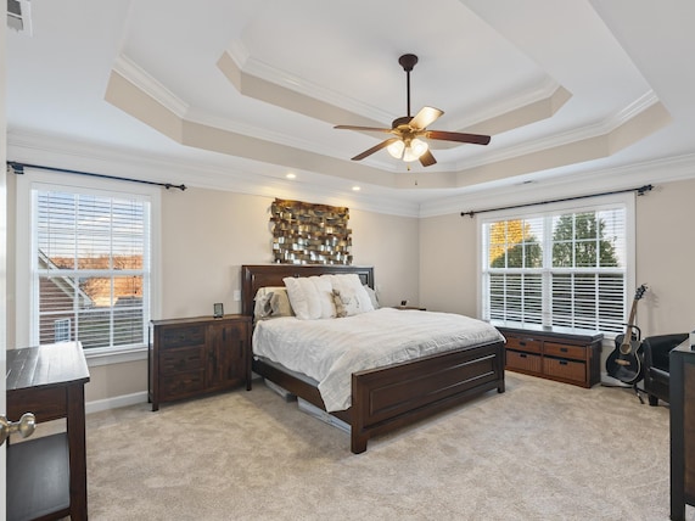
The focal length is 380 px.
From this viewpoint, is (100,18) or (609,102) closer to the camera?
(100,18)

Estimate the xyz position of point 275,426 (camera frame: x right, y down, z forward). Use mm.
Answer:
(-586, 1367, 3161)

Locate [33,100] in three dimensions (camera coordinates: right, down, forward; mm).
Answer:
(-2100, -1072, 2626)

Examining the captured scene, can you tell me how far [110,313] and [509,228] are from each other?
485cm

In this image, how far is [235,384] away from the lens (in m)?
4.01

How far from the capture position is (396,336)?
10.6 feet

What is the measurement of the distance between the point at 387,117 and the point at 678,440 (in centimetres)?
347

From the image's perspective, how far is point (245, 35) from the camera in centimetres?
275

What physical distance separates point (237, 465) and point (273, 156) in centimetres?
294

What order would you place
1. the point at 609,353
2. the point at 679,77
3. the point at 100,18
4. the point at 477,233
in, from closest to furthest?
the point at 100,18
the point at 679,77
the point at 609,353
the point at 477,233

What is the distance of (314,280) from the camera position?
448 cm

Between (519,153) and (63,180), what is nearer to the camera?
(63,180)

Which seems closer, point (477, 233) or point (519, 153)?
point (519, 153)

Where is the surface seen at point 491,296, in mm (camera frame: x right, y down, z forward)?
(2084, 519, 5460)

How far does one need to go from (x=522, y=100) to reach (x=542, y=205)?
5.35 ft

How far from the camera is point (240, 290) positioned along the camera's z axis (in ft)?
14.6

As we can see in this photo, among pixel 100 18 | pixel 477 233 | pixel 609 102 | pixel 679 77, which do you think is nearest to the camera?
pixel 100 18

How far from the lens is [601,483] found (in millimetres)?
2259

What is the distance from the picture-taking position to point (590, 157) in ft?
12.6

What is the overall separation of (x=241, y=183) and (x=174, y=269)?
48.2 inches

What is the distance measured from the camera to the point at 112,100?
272 centimetres

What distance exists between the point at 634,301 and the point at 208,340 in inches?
173

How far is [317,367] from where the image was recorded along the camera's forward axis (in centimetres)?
308
